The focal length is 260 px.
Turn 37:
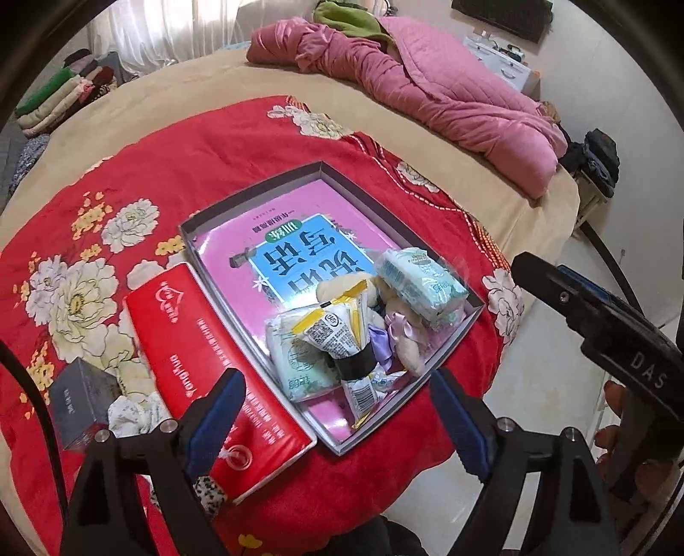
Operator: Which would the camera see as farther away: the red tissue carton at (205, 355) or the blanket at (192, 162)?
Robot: blanket
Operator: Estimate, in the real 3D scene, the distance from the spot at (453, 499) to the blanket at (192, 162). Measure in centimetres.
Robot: 112.5
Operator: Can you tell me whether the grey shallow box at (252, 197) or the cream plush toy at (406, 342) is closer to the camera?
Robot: cream plush toy
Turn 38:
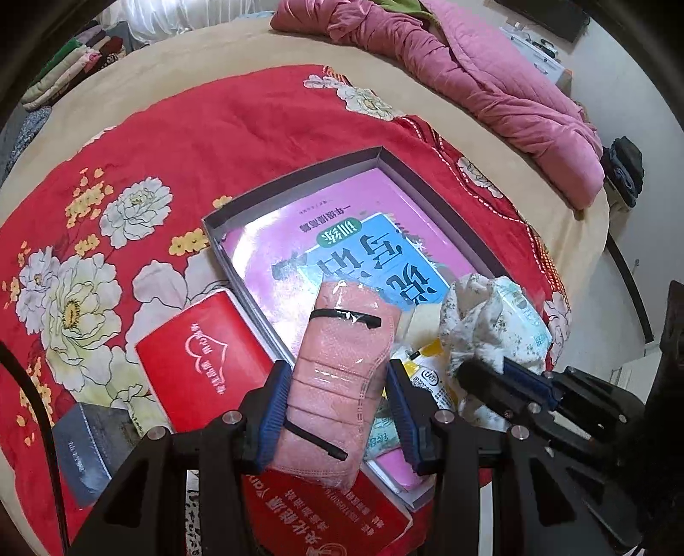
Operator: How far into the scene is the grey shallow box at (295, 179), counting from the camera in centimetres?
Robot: 25.2
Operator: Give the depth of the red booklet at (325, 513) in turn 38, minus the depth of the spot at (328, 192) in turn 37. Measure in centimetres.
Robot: -26.1
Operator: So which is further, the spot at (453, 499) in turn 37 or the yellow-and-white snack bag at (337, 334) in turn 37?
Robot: spot at (453, 499) in turn 37
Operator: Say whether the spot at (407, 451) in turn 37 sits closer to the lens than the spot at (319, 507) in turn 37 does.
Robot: No
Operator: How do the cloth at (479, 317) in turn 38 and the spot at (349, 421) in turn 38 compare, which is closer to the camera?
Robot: spot at (349, 421) in turn 38
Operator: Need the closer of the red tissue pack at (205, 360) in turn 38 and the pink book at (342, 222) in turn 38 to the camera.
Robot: red tissue pack
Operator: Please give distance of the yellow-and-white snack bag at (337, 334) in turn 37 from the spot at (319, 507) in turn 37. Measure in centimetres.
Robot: 16.7
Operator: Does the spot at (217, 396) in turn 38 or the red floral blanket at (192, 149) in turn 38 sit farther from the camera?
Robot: red floral blanket at (192, 149) in turn 38
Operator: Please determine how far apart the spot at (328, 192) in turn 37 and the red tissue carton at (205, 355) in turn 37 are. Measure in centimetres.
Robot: 28.8
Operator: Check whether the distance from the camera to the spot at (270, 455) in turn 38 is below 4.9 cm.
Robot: No
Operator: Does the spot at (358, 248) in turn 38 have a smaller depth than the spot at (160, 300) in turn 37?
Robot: No
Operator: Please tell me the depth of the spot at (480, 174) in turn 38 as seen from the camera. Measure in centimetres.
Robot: 32.0
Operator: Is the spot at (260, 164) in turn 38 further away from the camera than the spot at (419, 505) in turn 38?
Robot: Yes
